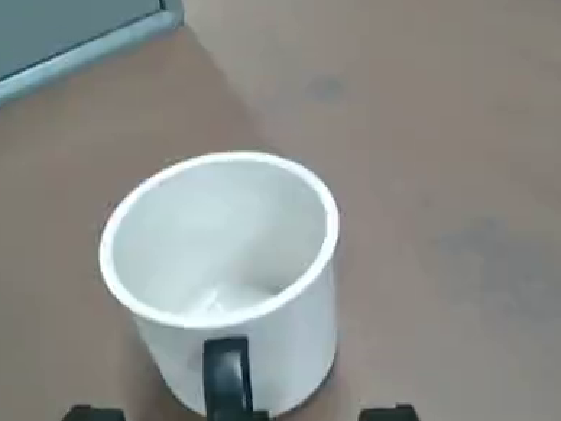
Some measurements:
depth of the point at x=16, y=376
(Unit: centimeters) Somewhere near 28.0cm.
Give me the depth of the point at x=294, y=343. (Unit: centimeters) Estimated at 21.2cm.
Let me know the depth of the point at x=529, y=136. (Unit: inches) 14.9in.
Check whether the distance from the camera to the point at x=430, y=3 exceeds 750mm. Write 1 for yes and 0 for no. 0
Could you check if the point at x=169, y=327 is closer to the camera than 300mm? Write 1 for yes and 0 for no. 1
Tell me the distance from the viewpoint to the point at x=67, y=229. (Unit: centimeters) Roughly 35.9cm from the viewpoint.
